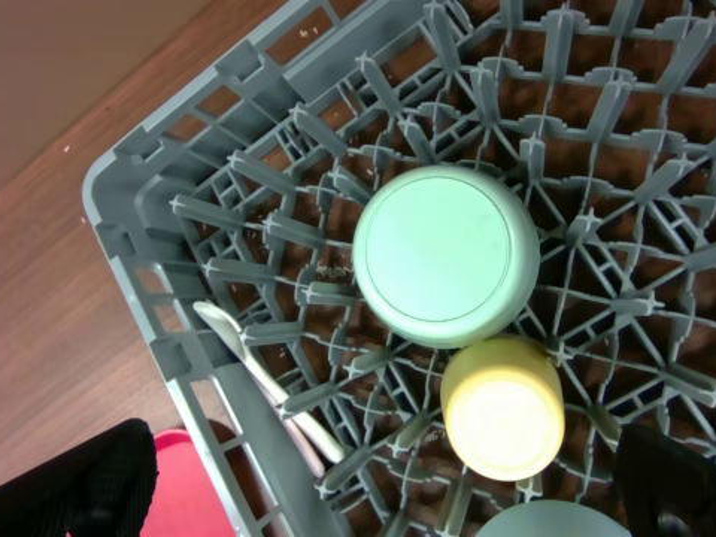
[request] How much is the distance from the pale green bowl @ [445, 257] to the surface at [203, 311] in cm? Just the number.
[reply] 19.0
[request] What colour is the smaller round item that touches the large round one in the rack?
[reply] Pale yellow
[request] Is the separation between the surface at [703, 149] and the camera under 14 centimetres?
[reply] No.
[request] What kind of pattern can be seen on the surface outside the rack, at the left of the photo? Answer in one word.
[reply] Woodgrain
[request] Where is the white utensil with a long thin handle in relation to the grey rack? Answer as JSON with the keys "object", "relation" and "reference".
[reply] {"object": "white utensil", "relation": "in", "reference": "grey rack"}
